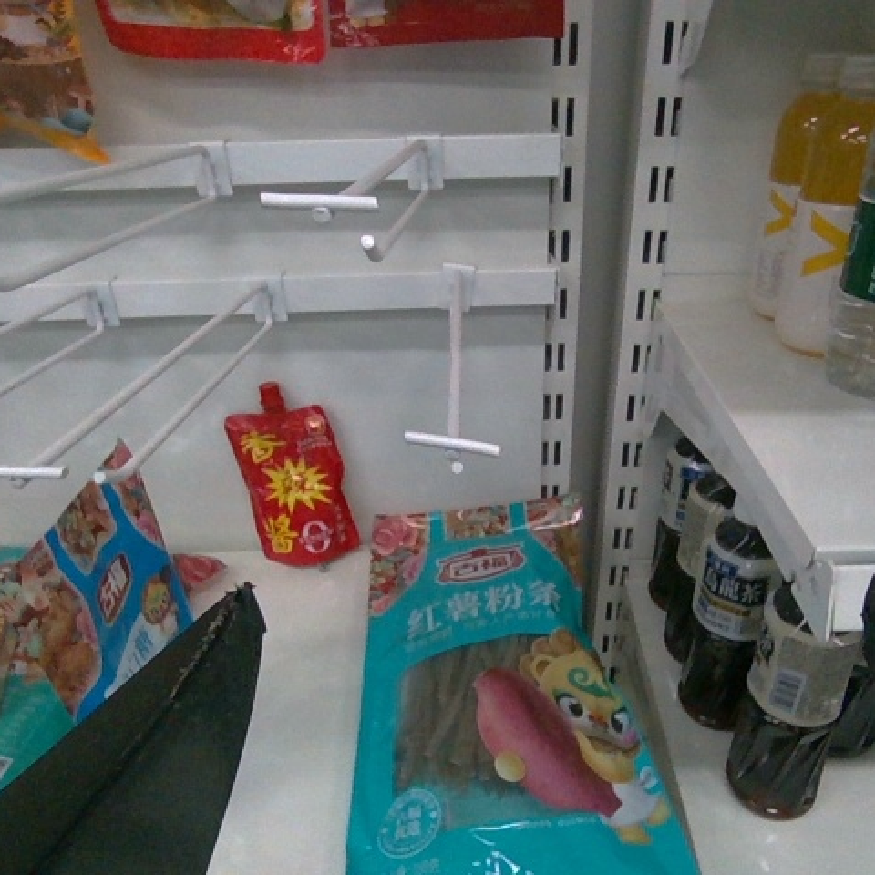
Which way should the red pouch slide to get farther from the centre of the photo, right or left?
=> left
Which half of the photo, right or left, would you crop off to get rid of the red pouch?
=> left
